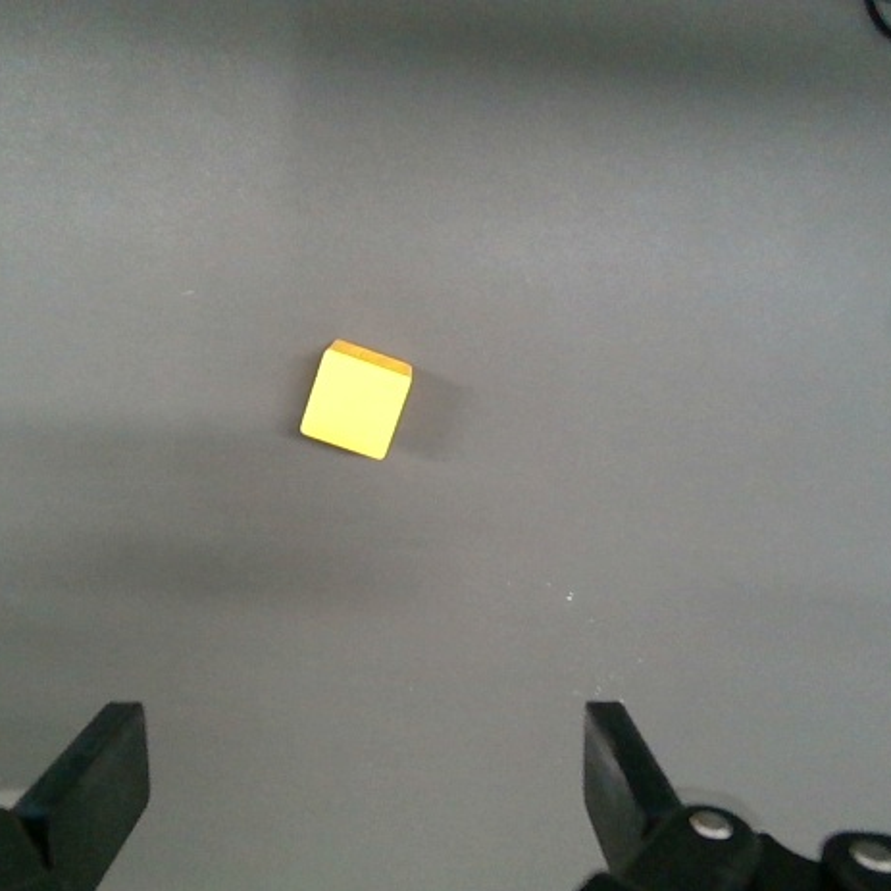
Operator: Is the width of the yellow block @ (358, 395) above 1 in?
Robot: yes
